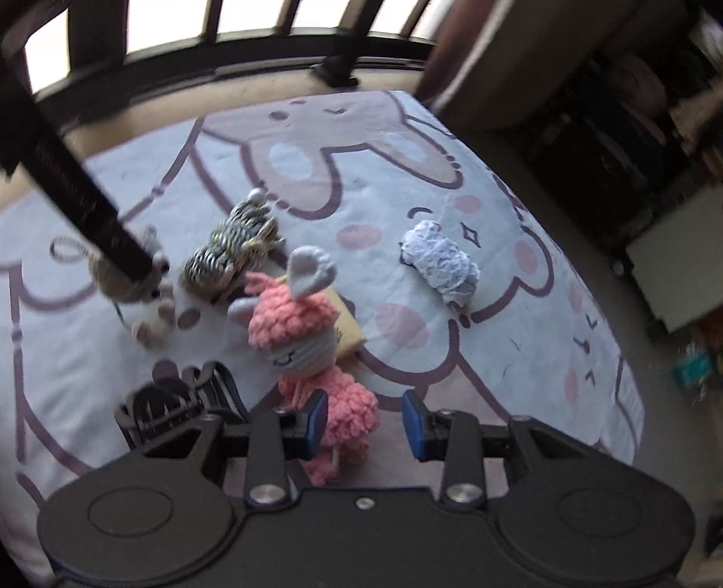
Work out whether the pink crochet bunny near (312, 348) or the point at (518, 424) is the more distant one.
the pink crochet bunny near (312, 348)
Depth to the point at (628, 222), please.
approx. 77.5 cm
